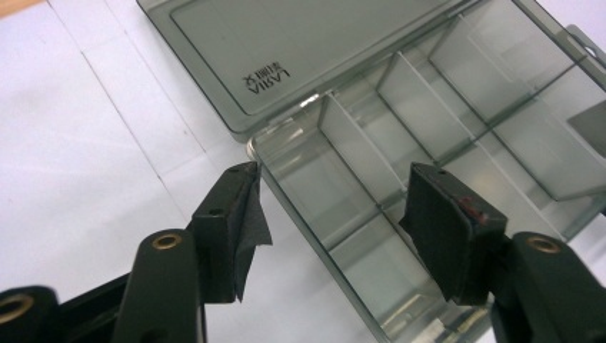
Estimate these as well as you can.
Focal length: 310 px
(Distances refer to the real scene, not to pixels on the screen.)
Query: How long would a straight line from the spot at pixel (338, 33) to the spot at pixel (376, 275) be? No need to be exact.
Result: 164 millimetres
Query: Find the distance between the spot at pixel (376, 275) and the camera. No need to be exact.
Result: 175 millimetres
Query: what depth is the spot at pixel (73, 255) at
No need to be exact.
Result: 166 millimetres
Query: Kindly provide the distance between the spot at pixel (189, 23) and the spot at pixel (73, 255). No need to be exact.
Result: 159 millimetres
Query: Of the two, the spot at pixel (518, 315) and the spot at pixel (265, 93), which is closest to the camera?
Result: the spot at pixel (518, 315)
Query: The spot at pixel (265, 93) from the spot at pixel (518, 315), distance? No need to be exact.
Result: 155 millimetres
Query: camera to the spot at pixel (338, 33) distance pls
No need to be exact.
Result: 220 millimetres
